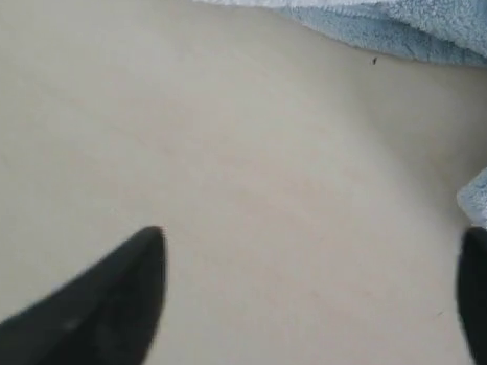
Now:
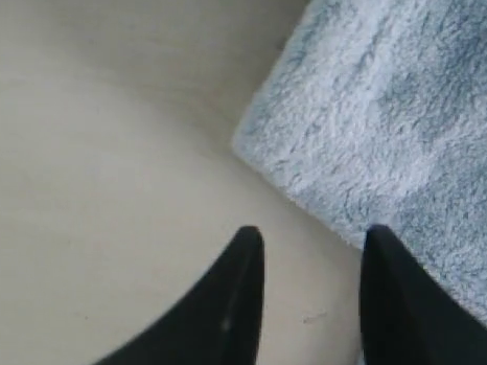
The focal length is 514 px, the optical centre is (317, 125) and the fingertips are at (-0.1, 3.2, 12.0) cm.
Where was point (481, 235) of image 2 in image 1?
out of view
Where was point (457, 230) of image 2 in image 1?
out of view
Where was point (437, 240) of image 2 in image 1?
out of view
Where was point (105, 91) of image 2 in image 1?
[371, 147]
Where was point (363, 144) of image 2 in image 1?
out of view
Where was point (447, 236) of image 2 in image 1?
out of view
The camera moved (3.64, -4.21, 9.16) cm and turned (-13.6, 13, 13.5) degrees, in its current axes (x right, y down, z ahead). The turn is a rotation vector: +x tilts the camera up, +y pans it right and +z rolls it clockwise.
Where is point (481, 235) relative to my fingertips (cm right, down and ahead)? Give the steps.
In image 1: out of view, so can't triangulate
Estimated depth ≈ 17.4 cm
Right of the camera = (x - centre x) * depth / focal length = (481 - 317) * 17.4 / 514 = 5.6 cm
Down from the camera = (y - centre y) * depth / focal length = (235 - 125) * 17.4 / 514 = 3.7 cm
From the fingertips = (right, down, depth) - fingertips = (5.6, 3.7, 17.4) - (-0.1, 3.2, 12.0) = (5.7, 0.5, 5.4) cm
Between the fingers? no
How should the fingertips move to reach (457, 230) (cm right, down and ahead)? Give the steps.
In image 1: out of view, so can't triangulate
Estimated depth ≈ 17.3 cm
Right of the camera = (x - centre x) * depth / focal length = (457 - 317) * 17.3 / 514 = 4.7 cm
Down from the camera = (y - centre y) * depth / focal length = (230 - 125) * 17.3 / 514 = 3.5 cm
From the fingertips = (right, down, depth) - fingertips = (4.7, 3.5, 17.3) - (-0.1, 3.2, 12.0) = (4.8, 0.3, 5.3) cm
Between the fingers? no
